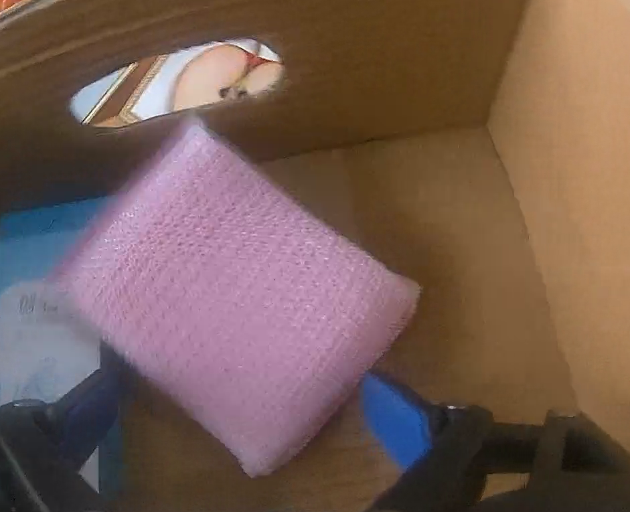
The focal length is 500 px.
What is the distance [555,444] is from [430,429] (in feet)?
0.085

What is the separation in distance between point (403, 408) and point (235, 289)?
0.055 metres

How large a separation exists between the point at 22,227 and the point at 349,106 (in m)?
0.158

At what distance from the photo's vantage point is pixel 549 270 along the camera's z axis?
0.194 m

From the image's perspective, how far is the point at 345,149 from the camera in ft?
0.765

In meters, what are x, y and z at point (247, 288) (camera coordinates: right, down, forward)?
(-0.018, 0.009, 0.133)

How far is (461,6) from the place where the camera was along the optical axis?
0.162 meters

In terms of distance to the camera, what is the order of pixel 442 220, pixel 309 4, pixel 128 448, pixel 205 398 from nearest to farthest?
pixel 205 398, pixel 309 4, pixel 128 448, pixel 442 220

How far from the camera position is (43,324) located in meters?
0.183

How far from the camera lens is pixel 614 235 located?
0.471 ft

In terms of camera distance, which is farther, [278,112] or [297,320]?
[278,112]

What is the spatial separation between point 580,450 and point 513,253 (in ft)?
0.438

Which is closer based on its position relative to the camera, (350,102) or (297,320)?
(297,320)

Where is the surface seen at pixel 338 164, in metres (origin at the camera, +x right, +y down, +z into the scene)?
(0.011, -0.042, 0.230)

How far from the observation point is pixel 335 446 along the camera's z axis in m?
0.186

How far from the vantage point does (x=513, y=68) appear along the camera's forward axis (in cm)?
18.6

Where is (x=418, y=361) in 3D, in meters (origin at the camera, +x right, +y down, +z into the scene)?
(0.043, 0.043, 0.199)

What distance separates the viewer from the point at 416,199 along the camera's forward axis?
0.727ft

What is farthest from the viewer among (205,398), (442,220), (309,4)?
(442,220)

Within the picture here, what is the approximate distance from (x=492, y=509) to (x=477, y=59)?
0.570 ft

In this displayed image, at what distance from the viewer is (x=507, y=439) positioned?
8.7 cm

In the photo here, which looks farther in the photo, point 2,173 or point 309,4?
point 2,173

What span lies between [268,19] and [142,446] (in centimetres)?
17.1
